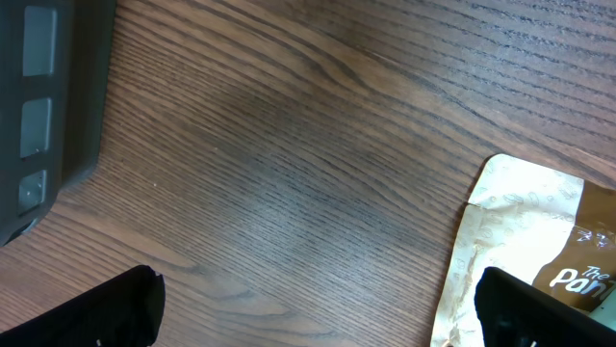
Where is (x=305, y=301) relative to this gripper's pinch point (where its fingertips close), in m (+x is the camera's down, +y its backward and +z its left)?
(0.048, -0.107, 0.002)

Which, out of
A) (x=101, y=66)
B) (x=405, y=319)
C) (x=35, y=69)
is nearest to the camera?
(x=35, y=69)

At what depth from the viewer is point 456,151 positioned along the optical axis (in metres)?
0.152

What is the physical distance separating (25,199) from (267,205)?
0.113 metres

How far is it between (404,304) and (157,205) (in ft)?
0.546

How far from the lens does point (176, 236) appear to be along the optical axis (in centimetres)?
20.6

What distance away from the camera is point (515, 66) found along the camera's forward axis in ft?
0.442

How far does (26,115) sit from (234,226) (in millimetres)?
112

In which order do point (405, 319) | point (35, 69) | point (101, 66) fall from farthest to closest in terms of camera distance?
point (405, 319) → point (101, 66) → point (35, 69)

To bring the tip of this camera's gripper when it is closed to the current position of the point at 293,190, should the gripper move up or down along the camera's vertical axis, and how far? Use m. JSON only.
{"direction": "up", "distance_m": 0.025}

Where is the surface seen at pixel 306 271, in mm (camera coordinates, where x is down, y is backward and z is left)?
(60, -194, 2)

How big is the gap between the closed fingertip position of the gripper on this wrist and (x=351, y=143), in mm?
85

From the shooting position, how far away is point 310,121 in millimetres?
161

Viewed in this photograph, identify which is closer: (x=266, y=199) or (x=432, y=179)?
(x=432, y=179)

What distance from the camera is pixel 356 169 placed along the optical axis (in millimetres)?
165

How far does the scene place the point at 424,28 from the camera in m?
0.137

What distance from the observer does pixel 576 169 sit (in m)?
0.143

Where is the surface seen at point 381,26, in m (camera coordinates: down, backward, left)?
(-0.066, -0.140, -0.032)

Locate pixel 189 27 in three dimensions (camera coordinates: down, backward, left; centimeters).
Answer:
(-7.4, -15.7, 6.1)

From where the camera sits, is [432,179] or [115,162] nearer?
[432,179]

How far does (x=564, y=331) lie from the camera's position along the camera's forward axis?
62 millimetres

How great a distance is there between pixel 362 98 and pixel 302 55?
0.117 ft

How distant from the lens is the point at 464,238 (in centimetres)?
16.2

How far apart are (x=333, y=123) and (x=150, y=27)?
0.352ft

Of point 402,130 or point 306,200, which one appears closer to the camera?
point 402,130

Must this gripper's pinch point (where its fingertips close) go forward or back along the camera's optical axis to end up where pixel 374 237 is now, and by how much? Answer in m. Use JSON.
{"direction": "forward", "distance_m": 0.081}

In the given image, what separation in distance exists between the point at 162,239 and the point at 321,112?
5.49 inches
